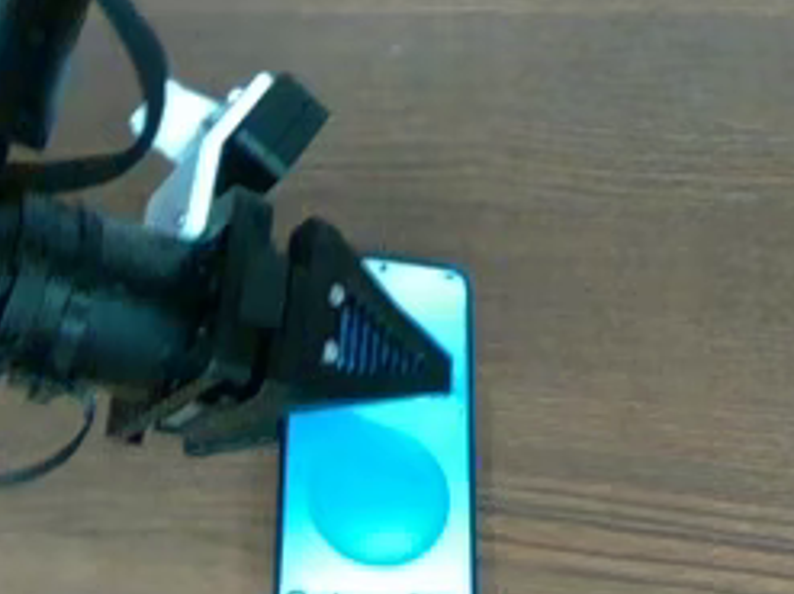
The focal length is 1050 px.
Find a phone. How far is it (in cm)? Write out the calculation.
Pixel: (374, 573)
Opposite edges: (284, 451), (474, 451)
Apparent size = 474 − 284 = 190 px
Physical size ≈ 7.1 cm
Distance from the camera = focal length × physical size ÷ apparent size = 1050 × 7.1 ÷ 190 = 39.2 cm
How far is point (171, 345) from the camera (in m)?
0.313
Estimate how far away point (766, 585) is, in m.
0.389
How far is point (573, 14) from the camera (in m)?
0.507
